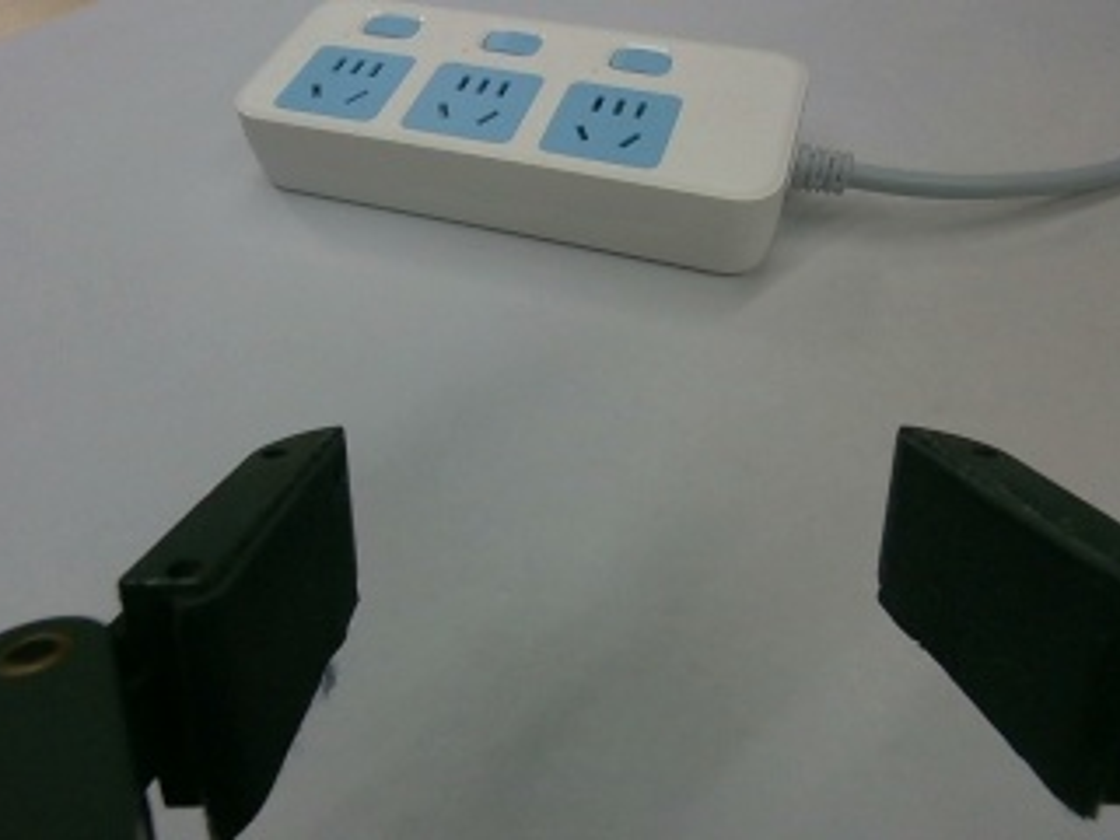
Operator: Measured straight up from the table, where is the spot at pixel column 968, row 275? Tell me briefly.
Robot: It's 0mm up.
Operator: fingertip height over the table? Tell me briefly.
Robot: The drop is 65mm.
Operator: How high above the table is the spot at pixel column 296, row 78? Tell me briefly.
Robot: Its height is 31mm.
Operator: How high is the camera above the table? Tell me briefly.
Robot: It's 163mm up.
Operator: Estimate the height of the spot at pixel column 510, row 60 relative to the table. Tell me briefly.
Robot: It's 31mm up.
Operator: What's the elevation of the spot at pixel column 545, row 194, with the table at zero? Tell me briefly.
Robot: It's 20mm up.
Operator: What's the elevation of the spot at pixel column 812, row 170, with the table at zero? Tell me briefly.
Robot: It's 19mm up.
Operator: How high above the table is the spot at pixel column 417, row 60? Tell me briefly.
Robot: Its height is 31mm.
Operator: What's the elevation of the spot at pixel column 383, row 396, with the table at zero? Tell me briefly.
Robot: It's 0mm up.
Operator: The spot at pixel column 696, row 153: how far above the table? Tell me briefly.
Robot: It's 28mm up.
